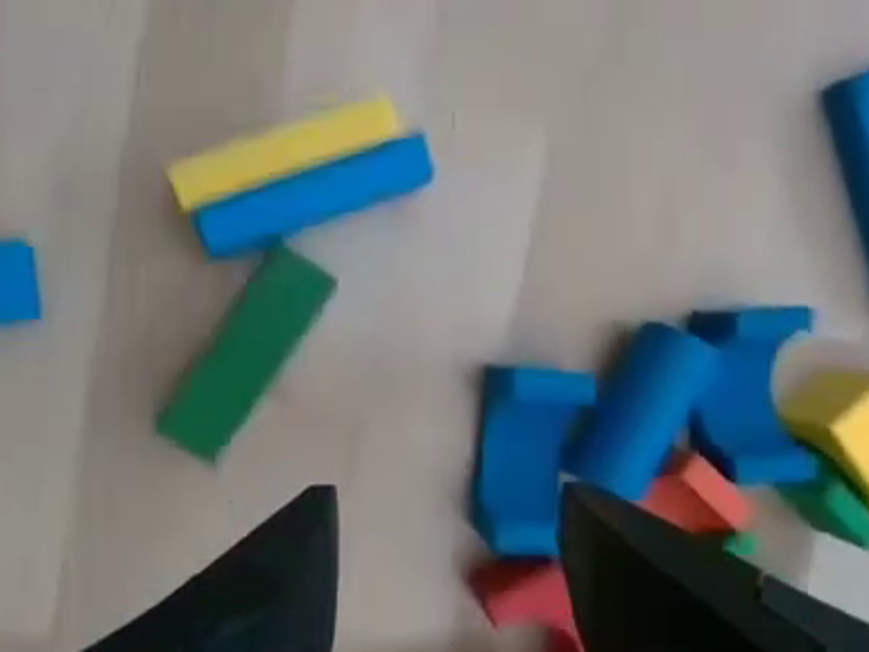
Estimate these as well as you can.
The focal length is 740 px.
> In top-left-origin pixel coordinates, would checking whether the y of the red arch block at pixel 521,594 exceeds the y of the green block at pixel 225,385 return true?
yes
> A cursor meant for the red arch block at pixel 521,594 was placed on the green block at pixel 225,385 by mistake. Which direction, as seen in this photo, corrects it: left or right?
right
